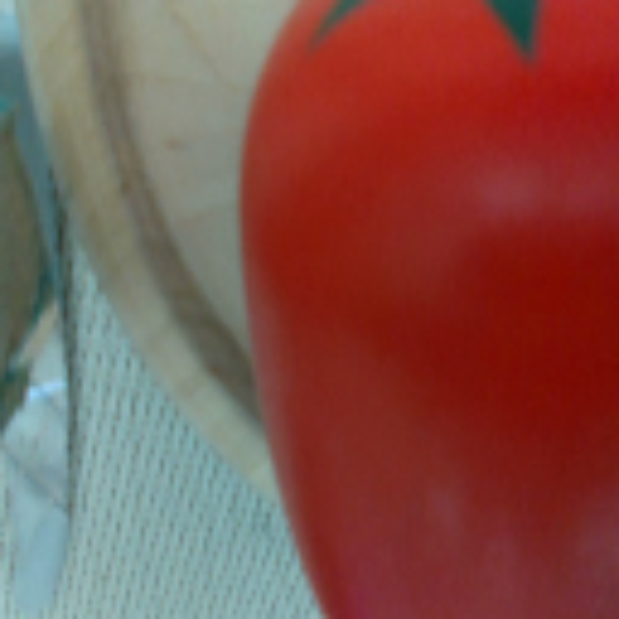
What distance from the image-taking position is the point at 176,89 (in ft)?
0.295

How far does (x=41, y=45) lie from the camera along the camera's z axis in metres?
0.084

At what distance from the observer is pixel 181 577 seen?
0.448ft

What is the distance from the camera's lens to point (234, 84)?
90 mm

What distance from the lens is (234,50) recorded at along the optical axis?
8.8 centimetres

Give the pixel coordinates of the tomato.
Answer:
(447, 316)

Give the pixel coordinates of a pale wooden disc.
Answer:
(157,229)

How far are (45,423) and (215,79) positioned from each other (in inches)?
2.53

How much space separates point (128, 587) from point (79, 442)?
0.105 ft

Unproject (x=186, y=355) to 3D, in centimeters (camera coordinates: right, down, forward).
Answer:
(-2.1, 0.5, 10.0)

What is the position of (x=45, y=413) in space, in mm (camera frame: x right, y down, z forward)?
(-52, 15, 118)

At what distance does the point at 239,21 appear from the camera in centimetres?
8.7

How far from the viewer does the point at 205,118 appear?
92mm

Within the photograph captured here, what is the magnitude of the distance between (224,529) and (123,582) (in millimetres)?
26

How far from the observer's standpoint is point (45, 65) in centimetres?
8.5
